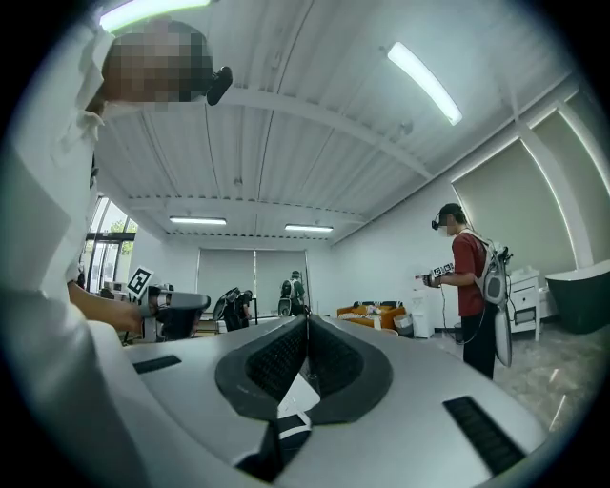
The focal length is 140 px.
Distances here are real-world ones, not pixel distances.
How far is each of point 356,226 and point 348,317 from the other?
8.389ft

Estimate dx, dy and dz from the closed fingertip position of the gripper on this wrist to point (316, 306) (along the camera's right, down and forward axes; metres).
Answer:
(0.343, 2.059, 4.485)

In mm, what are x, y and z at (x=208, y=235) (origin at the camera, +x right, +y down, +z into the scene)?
(-3120, -239, 4045)

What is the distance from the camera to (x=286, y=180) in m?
2.31

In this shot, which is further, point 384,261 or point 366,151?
point 384,261

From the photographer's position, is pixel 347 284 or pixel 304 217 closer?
pixel 304 217

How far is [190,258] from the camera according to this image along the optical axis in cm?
369.3

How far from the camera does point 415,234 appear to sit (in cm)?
257.4

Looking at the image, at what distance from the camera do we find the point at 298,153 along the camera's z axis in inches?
71.66

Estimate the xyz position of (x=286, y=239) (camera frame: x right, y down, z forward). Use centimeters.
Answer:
(-70.3, -12.8, 491.1)

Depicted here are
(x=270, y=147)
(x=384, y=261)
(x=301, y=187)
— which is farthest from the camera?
(x=384, y=261)

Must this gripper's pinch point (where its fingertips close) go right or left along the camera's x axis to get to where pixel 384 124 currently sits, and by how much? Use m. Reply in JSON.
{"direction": "right", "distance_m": 0.998}

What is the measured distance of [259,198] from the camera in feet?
8.92

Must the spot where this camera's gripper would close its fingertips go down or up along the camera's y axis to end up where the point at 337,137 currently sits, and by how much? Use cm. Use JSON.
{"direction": "up", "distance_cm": 142.4}

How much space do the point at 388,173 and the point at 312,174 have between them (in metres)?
1.39

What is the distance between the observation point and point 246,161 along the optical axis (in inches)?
72.13

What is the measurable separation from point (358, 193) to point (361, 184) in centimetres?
31.5

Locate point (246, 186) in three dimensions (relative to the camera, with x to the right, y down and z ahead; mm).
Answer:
(-1060, -1002, 2323)

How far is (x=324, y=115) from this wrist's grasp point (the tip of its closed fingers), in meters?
1.84

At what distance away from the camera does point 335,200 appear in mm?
3001

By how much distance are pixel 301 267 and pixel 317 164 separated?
3.51 meters

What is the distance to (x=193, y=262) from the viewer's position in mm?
3707

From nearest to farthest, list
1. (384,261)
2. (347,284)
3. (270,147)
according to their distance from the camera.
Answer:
(270,147), (384,261), (347,284)

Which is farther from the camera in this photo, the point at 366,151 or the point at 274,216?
the point at 274,216

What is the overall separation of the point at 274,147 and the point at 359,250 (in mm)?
3485

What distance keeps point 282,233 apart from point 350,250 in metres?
2.23

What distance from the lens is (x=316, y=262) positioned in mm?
5048
